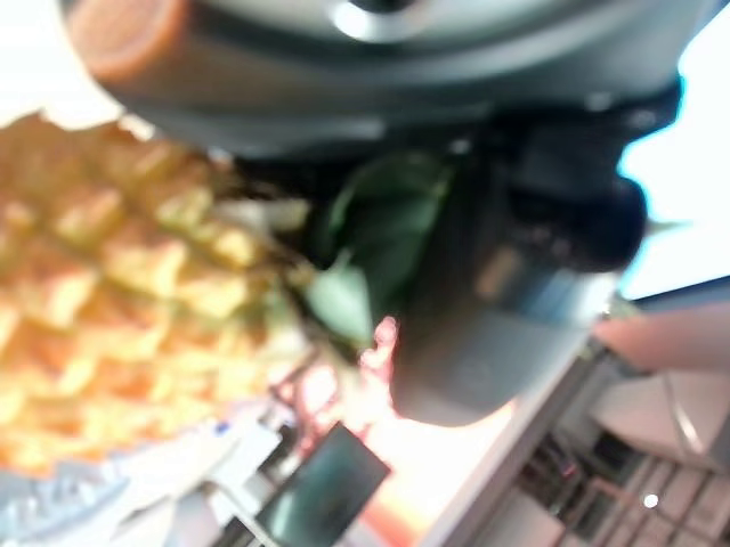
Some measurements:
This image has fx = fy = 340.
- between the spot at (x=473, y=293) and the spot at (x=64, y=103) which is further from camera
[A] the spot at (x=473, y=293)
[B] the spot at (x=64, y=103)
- [B]
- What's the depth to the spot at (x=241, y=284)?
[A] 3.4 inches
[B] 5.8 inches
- [A]
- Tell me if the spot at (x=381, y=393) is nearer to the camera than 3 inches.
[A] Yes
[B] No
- [B]
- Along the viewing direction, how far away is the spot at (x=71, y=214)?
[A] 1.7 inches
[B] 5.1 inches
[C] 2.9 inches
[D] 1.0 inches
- [C]
